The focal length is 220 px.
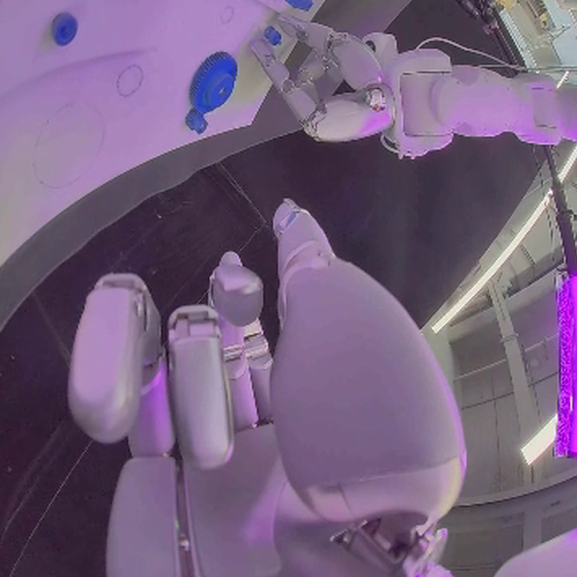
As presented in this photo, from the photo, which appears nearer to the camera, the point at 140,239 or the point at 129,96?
the point at 129,96

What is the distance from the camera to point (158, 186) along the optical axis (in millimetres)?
264

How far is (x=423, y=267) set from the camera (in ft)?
3.098

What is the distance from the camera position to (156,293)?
2.139 ft

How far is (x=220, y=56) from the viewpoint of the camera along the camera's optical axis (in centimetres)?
17.3

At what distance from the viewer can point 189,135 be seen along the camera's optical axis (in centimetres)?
24.5

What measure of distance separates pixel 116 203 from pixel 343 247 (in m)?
0.860

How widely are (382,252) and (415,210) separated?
215mm

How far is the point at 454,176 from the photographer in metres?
0.709

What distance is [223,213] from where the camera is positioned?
34.69 inches

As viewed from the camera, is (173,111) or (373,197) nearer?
(173,111)

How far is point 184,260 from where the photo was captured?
738 mm

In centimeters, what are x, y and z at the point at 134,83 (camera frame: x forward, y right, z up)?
(12.4, -12.7, 13.4)

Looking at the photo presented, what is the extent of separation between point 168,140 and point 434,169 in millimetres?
926

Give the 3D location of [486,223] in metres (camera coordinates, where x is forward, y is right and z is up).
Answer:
(0.754, 0.925, 0.249)

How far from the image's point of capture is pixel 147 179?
0.233 m

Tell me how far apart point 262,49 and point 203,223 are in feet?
2.258

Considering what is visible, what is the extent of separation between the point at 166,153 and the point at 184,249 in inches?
22.18

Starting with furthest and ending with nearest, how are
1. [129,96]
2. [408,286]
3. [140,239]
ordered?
[408,286], [140,239], [129,96]

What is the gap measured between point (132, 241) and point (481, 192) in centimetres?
139.6

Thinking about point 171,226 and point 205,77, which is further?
point 171,226

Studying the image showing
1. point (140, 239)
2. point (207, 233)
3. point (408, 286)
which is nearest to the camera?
point (140, 239)

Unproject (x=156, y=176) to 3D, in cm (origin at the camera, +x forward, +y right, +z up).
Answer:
(24.7, -17.4, 11.9)
